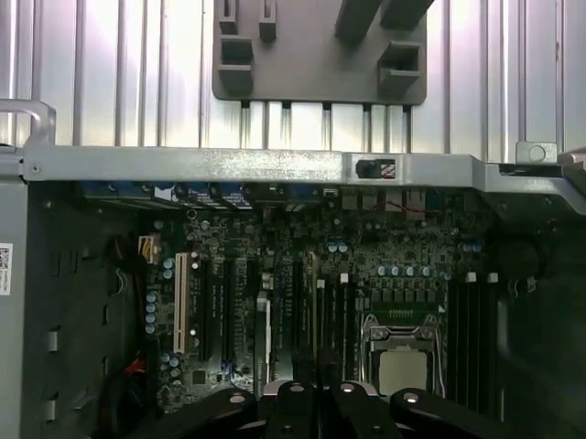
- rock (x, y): not found
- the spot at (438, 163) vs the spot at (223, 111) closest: the spot at (438, 163)
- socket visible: yep
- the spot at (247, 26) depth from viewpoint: 34.5 centimeters
